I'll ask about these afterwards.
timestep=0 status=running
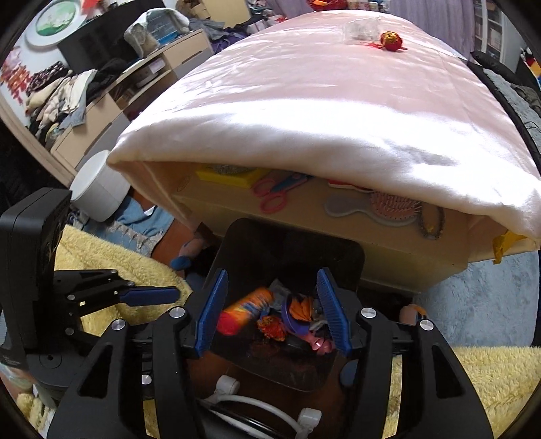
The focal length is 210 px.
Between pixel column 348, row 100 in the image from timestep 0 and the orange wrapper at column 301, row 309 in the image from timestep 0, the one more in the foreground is pixel column 348, row 100 in the image from timestep 0.
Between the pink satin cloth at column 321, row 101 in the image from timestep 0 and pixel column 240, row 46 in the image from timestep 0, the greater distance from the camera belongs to pixel column 240, row 46 in the image from timestep 0.
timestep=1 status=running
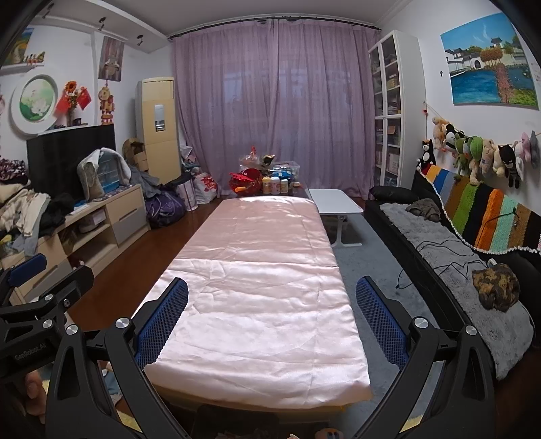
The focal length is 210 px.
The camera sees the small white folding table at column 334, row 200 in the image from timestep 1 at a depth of 1.539 metres.
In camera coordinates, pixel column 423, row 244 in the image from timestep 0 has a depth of 0.210 metres.
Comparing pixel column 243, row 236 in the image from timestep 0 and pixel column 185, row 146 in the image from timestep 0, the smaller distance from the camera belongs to pixel column 185, row 146 in the image from timestep 0.
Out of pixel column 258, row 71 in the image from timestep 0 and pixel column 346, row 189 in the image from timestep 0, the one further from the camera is pixel column 346, row 189 in the image from timestep 0.
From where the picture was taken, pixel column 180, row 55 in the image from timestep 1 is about 1.938 metres away.
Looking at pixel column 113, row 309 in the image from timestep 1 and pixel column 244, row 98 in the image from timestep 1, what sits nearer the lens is pixel column 113, row 309 in the image from timestep 1.
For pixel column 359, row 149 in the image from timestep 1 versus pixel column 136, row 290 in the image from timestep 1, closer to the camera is pixel column 136, row 290 in the image from timestep 1.
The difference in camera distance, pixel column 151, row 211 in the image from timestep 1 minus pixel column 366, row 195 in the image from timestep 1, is -0.644 metres.
